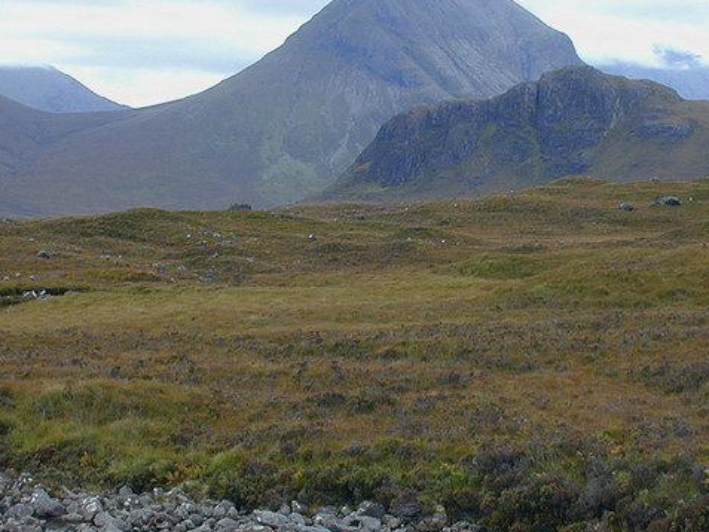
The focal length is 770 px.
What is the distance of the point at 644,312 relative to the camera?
143 feet

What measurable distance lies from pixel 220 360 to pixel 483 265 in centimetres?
3727

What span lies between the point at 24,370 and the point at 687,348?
28.3 meters

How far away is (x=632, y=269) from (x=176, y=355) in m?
33.8

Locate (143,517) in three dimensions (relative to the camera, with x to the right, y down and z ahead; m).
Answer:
(-5.54, 6.64, 20.77)

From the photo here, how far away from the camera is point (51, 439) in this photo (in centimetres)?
2569

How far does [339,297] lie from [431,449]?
37.4 meters

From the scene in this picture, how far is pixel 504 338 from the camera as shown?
3938 cm

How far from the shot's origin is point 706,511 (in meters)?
17.4

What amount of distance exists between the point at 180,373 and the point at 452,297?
27201mm

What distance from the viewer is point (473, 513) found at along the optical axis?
20.5m

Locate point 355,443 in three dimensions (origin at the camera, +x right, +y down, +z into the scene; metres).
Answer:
(0.06, 5.55, 24.21)

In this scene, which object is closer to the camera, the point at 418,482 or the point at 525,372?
the point at 418,482

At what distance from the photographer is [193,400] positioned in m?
29.2

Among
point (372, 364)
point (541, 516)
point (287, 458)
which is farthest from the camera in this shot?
point (372, 364)

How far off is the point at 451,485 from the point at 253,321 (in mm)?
30852

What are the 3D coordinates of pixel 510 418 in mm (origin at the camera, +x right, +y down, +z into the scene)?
(5154, 5034, 25296)

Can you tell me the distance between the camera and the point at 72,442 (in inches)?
1009

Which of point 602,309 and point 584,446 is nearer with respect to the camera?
point 584,446

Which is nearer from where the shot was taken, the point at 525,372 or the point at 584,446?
the point at 584,446

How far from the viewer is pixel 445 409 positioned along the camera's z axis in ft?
89.4

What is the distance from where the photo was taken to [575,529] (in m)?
18.6

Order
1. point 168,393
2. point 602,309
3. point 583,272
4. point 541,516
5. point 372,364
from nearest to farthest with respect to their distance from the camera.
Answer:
point 541,516
point 168,393
point 372,364
point 602,309
point 583,272
